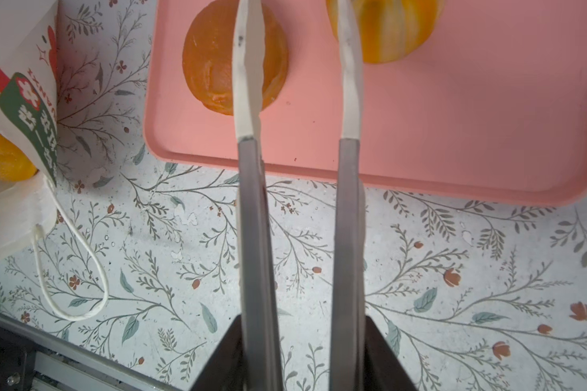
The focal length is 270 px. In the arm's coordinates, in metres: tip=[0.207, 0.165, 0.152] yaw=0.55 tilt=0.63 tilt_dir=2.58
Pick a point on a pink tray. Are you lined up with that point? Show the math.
Pink tray: pixel (486, 116)
Spot straight below the gripper: (302, 331)
Gap right in the image ≈ 0.103 m
Gap up in the image ≈ 0.103 m
Image right, in the arm's axes = (cos(yaw), sin(yaw)) = (cos(0.55), sin(0.55)) = (0.853, 0.523)
Image up, in the arm's axes = (-sin(yaw), cos(yaw)) = (-0.523, 0.853)
Move = gap right * image right + gap up * image up = 0.103 * (0.853, 0.523) + 0.103 * (-0.523, 0.853) = (0.034, 0.142) m
Target = tip + move = (0.207, 0.165) + (0.034, 0.142) = (0.241, 0.307) m
Length of the move = sqrt(0.034^2 + 0.142^2) = 0.146 m
Lined up (within 0.02 m)? 0.146 >= 0.02, so no
